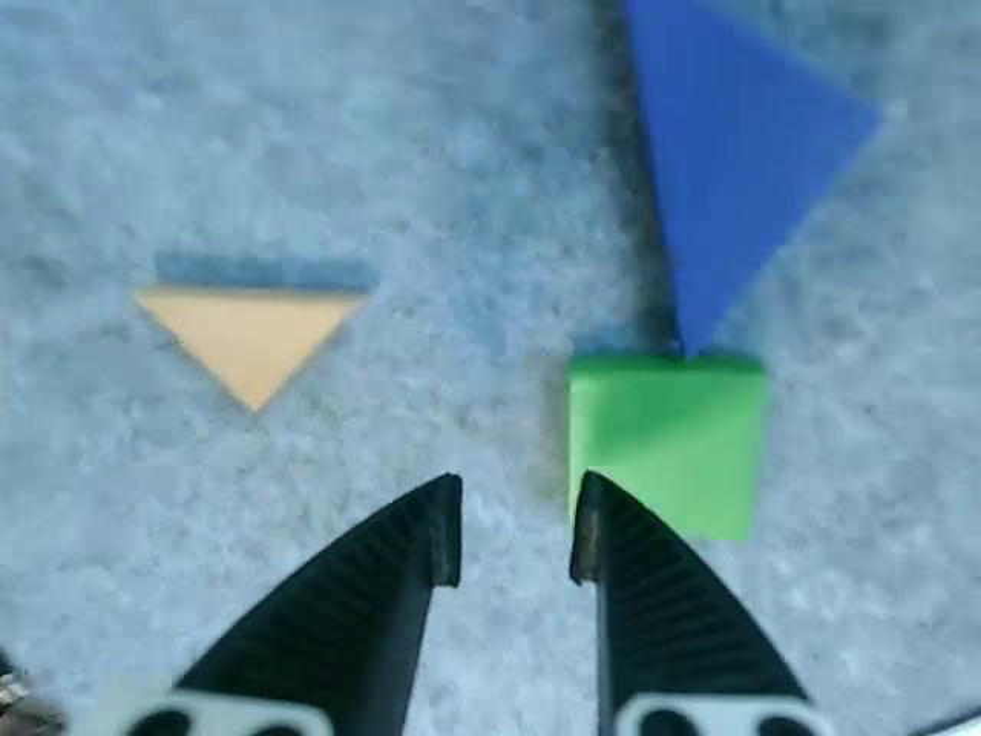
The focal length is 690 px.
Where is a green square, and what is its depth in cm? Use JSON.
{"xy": [667, 446], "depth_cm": 12.9}
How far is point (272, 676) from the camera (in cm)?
8.0
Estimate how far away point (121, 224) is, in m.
0.139
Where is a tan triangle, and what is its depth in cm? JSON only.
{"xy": [250, 331], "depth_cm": 13.4}
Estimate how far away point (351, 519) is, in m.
0.158
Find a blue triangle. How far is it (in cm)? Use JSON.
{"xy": [738, 149], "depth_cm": 11.2}
